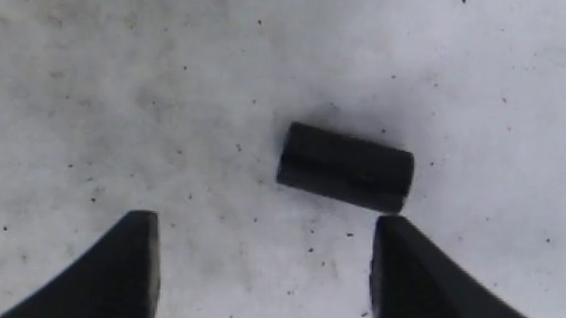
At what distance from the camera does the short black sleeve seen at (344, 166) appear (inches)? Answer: I'd estimate 6 in.
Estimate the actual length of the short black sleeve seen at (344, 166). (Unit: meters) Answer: close to 0.03 m
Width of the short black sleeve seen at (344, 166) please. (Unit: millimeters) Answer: About 17 mm, judging by the image.
